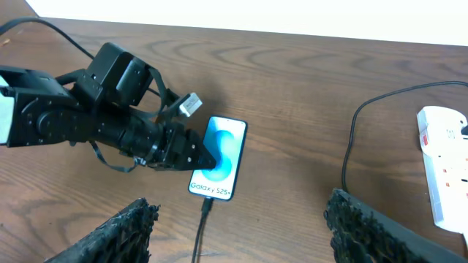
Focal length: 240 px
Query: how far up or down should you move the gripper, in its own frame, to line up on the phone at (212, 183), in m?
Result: 0.183 m down
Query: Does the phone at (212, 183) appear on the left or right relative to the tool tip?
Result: Left
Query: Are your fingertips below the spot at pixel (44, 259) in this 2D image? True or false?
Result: False
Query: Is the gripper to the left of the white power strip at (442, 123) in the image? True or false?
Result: True
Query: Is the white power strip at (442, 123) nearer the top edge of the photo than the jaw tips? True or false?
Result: True
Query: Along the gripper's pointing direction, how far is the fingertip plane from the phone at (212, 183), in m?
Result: 0.263 m
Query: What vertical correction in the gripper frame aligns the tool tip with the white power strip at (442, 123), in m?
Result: 0.069 m down
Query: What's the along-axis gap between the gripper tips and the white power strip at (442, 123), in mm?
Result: 265 mm
